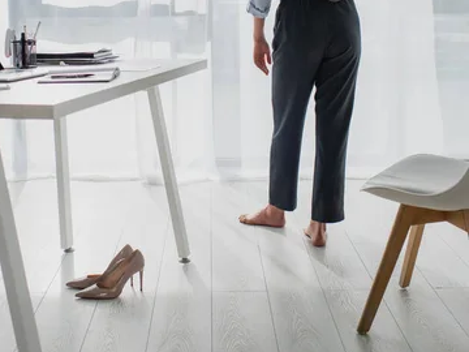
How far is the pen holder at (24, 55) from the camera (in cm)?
245.1
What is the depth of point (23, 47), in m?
2.447
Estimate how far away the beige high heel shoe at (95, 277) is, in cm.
244.1
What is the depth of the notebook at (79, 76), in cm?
208.7
